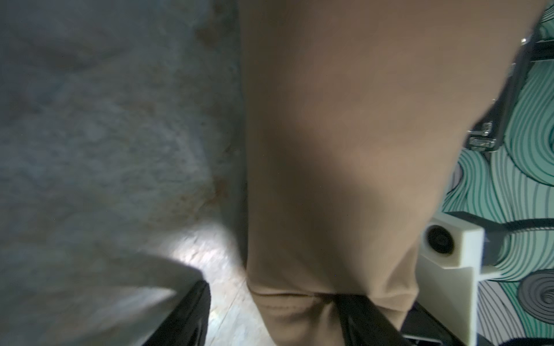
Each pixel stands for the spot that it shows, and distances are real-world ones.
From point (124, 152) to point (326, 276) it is 9 cm.
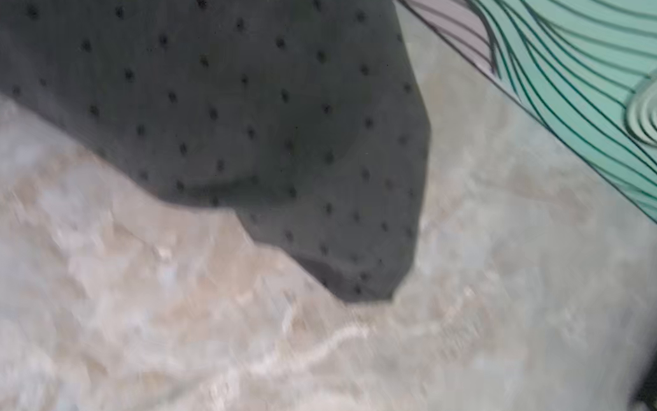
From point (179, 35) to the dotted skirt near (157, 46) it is 1 cm.
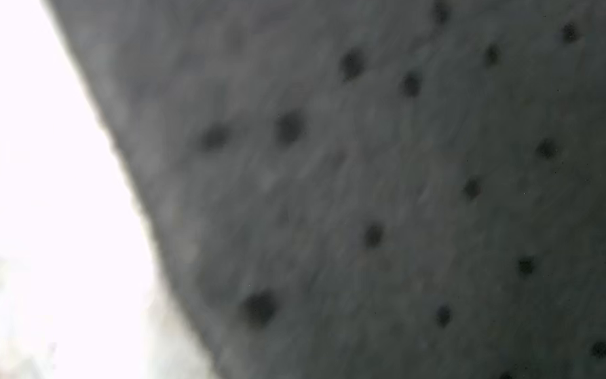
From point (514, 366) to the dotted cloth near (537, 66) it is 6 cm.
